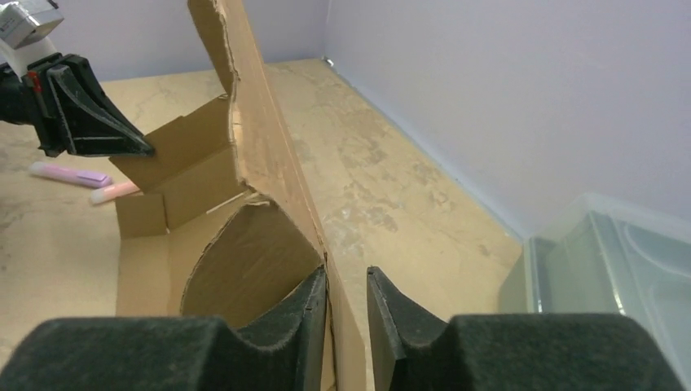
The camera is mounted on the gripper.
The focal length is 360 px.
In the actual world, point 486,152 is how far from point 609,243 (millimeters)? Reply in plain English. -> From point 486,152 to point 609,243 it is 345 mm.
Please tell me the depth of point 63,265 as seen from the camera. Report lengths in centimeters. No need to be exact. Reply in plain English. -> The camera sees point 63,265 at a depth of 45 cm.
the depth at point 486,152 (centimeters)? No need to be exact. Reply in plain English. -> In camera coordinates, point 486,152 has a depth of 66 cm.
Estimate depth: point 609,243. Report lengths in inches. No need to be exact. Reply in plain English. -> The z-distance from the camera to point 609,243 is 13 in.
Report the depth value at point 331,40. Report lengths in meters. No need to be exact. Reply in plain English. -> Point 331,40 appears at a camera distance of 0.97 m.
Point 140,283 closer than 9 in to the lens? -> No
